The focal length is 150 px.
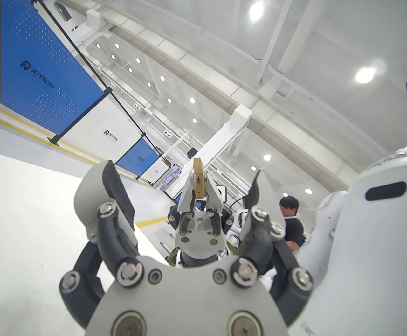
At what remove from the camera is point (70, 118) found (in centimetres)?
197.3

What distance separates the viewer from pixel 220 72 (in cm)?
563.8

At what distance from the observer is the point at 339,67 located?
325.9 centimetres

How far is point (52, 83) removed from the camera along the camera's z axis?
1.552 meters

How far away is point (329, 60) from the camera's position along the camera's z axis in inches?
129.88

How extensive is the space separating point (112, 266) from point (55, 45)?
2.238 m

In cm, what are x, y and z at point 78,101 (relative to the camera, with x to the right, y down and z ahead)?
(-148.1, -88.6, 190.4)

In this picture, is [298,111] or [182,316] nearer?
[182,316]

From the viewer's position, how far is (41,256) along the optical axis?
9.72 inches

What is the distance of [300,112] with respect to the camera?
480.5cm

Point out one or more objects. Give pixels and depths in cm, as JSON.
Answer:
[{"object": "padlock", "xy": [198, 178], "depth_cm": 18.4}]

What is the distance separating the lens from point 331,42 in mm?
3069

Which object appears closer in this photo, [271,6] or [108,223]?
[108,223]

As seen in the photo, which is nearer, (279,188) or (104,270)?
(104,270)

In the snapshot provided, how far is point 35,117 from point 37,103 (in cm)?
18.9

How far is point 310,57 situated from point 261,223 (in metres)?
5.330

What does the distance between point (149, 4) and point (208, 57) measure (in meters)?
3.067

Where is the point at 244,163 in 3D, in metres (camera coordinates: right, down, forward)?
(2.427, -0.261, 7.100)
